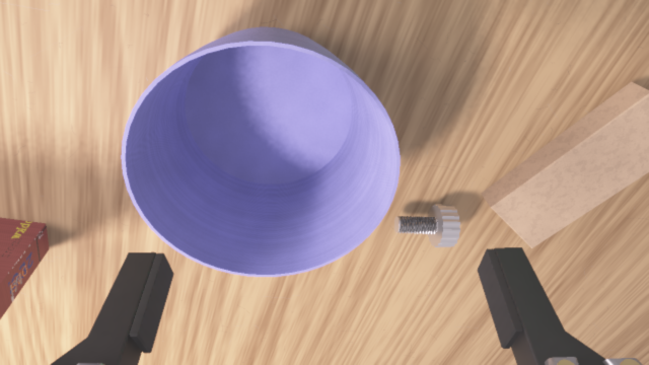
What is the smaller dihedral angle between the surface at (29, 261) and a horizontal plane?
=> 90 degrees
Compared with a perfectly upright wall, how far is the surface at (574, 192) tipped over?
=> 90 degrees
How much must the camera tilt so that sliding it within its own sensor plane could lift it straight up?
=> 56 degrees
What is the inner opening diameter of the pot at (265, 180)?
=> 0.116 metres
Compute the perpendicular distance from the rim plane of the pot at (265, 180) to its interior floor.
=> 0.069 metres
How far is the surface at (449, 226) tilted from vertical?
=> 54 degrees
